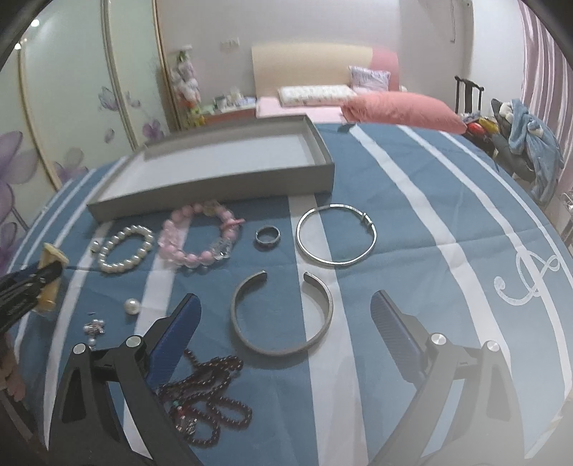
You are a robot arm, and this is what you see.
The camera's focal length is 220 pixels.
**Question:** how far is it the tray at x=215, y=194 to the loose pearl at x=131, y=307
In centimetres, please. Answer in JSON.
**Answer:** {"result_cm": 13.6}

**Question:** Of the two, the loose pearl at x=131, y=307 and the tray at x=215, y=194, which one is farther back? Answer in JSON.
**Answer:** {"result": "tray"}

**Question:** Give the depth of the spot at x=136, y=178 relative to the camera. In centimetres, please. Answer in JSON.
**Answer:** {"result_cm": 30.7}

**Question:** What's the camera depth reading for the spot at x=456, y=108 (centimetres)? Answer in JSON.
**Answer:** {"result_cm": 152.0}

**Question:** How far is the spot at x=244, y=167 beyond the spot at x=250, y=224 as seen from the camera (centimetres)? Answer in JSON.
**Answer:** {"result_cm": 7.8}

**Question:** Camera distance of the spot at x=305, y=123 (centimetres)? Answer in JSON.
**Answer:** {"result_cm": 34.9}

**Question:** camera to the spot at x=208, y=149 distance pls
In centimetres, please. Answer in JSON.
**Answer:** {"result_cm": 34.4}

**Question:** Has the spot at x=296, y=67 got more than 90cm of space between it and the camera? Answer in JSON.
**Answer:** {"result": true}

